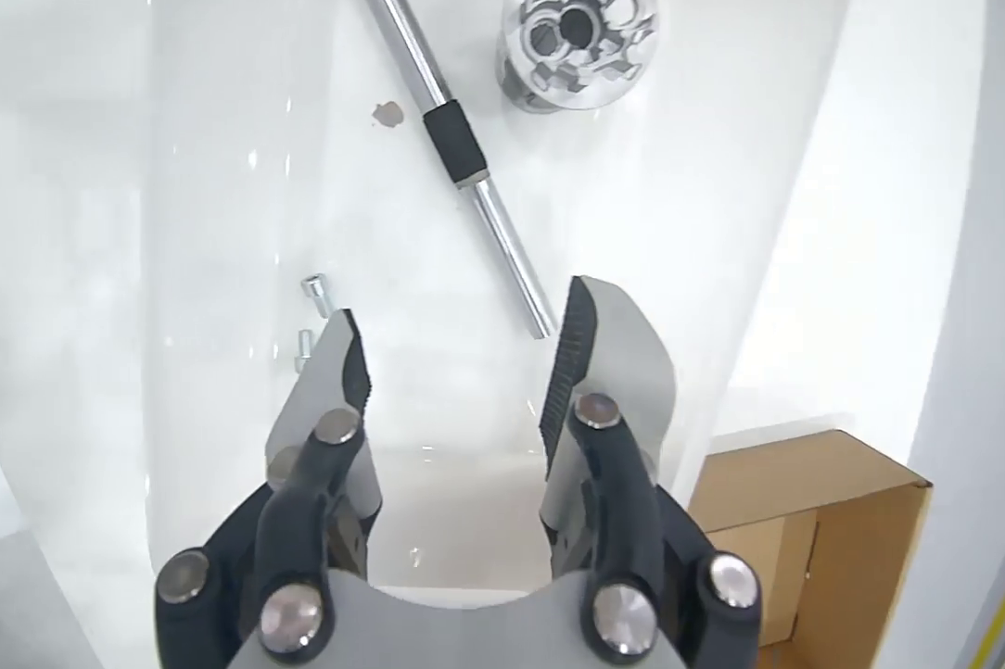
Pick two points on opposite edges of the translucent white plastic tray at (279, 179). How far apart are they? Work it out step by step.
Physical size ≈ 34.3 cm
Edges: (148, 179), (786, 199)
Apparent size = √((786 − 148)² + (199 − 179)²) = 638 px
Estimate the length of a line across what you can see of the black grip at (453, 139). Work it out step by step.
Physical size ≈ 3.4 cm
Edges: (438, 107), (471, 177)
Apparent size = √((471 − 438)² + (177 − 107)²) = 77 px
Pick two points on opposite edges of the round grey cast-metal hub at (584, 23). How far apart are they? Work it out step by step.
Physical size ≈ 5.5 cm
Edges: (502, 23), (656, 23)
Apparent size = 656 − 502 = 154 px
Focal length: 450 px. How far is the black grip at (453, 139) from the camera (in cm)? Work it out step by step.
Distance from the camera = focal length × physical size / apparent size = 450 × 3.4 / 77 = 19.9 cm
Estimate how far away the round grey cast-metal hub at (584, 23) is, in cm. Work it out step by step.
Distance from the camera = focal length × physical size / apparent size = 450 × 5.5 / 154 = 16.1 cm
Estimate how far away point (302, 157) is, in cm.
21.3
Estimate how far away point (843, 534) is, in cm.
27.8
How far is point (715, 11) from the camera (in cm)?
22.5
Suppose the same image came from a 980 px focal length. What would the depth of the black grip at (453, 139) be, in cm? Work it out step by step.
Distance from the camera = focal length × physical size / apparent size = 980 × 3.4 / 77 = 43.3 cm
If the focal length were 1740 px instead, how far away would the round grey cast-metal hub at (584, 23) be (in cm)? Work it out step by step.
Distance from the camera = focal length × physical size / apparent size = 1740 × 5.5 / 154 = 62.1 cm
